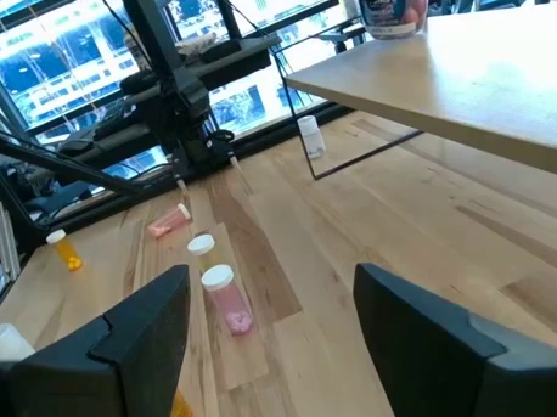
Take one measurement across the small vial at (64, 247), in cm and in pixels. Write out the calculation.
True size ≈ 6.7 cm
Edge pixels: (52, 232), (80, 267)
Size in pixels = √((80 - 52)² + (267 - 232)²) = 45 px
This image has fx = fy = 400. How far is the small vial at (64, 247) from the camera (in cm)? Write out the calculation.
Depth = focal length × true size / size in pixels = 400 × 6.7 / 45 = 59.6 cm
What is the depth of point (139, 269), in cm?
52.3
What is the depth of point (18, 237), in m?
0.731
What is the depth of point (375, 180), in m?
0.494
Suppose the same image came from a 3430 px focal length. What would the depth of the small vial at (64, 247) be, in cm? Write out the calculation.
Depth = focal length × true size / size in pixels = 3430 × 6.7 / 45 = 510.7 cm
